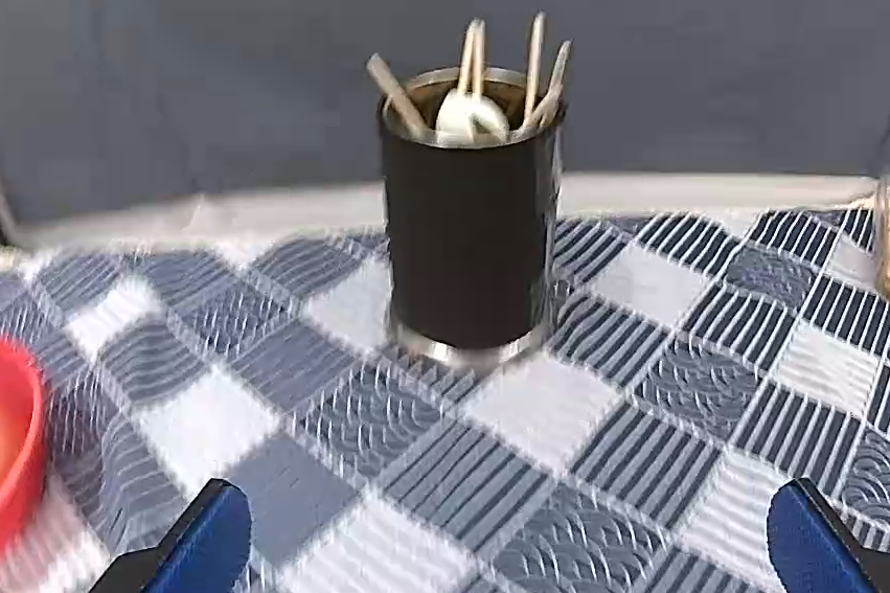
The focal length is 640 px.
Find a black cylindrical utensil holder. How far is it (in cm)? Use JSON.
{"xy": [469, 217], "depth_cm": 34.1}
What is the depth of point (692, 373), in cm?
41.1
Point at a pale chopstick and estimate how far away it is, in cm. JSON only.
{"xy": [382, 75], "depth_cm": 34.6}
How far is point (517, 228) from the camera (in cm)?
35.5
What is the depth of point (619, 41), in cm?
48.8
